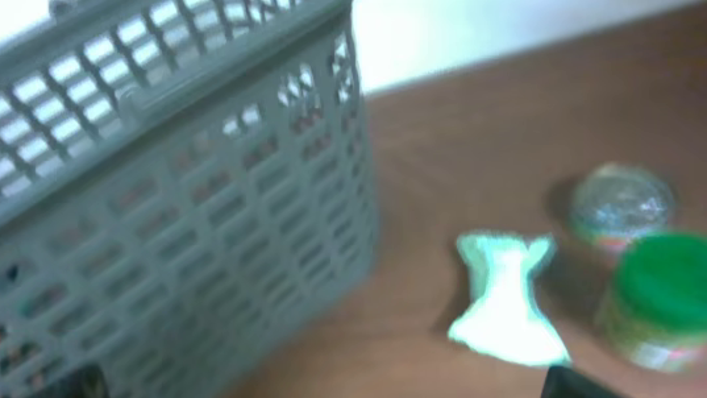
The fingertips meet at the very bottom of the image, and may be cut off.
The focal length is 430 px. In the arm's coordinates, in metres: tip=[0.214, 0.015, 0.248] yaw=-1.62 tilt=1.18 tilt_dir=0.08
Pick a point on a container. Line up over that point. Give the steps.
Container: pixel (677, 293)
Spot straight below the gripper: below the picture
Offset right in the picture ~ 0.170 m
Offset up in the picture ~ 0.109 m
Picture right, in the arm's axes = (cos(yaw), sin(yaw)) = (cos(-1.62), sin(-1.62)) = (-0.049, -0.999)
Picture up, in the arm's axes = (-sin(yaw), cos(yaw)) = (0.999, -0.049)
Move = offset right * picture right + offset up * picture up = 0.170 * (-0.049, -0.999) + 0.109 * (0.999, -0.049) = (0.101, -0.175) m
Target = tip + move = (0.214, 0.015) + (0.101, -0.175) = (0.315, -0.160) m
Length of the move = sqrt(0.101**2 + (-0.175)**2) = 0.202 m
Lined up already (within 0.02 m)? 0.202 >= 0.02, so no
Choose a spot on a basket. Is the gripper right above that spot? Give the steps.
Basket: pixel (144, 207)
Spot straight below the gripper: below the picture
Offset right in the picture ~ -0.112 m
Offset up in the picture ~ 0.121 m
Picture right, in the arm's axes = (cos(yaw), sin(yaw)) = (cos(-1.62), sin(-1.62)) = (-0.049, -0.999)
Picture up, in the arm's axes = (-sin(yaw), cos(yaw)) = (0.999, -0.049)
Move = offset right * picture right + offset up * picture up = -0.112 * (-0.049, -0.999) + 0.121 * (0.999, -0.049) = (0.126, 0.106) m
Target = tip + move = (0.214, 0.015) + (0.126, 0.106) = (0.340, 0.121) m
Length of the move = sqrt(0.126**2 + 0.106**2) = 0.165 m
Lined up (within 0.02 m)? 0.165 >= 0.02, so no
